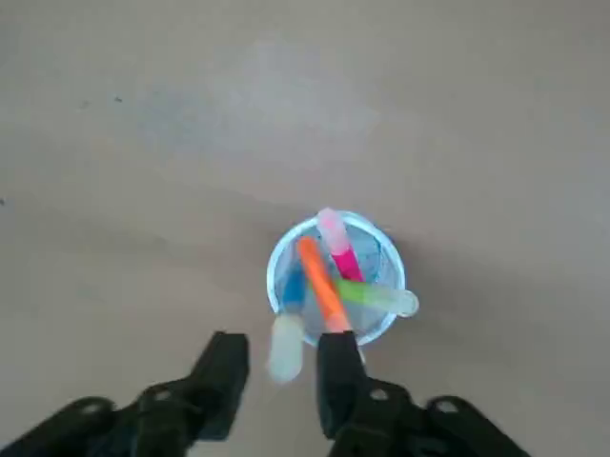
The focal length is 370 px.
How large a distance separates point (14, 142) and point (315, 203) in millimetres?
298

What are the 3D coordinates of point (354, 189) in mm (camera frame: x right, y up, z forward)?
(40, 37, 324)

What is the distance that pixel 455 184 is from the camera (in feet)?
1.028

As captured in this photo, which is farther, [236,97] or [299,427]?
[299,427]

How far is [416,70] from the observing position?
30.5cm

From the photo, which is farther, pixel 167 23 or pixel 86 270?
pixel 86 270

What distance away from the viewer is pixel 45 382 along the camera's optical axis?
38.8 cm

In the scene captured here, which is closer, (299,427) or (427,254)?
(427,254)

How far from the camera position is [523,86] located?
29.7 cm

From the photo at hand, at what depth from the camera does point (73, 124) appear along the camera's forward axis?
34.6cm

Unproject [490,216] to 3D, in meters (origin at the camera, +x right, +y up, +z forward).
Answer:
(0.156, 0.014, 0.313)

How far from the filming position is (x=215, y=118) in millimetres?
329

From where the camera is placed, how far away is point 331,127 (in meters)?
0.319

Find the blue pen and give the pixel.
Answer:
(292, 309)

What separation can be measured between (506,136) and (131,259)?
0.357m

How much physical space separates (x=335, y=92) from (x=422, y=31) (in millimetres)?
85

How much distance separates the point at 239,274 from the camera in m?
0.347

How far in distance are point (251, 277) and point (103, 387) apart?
0.666 feet
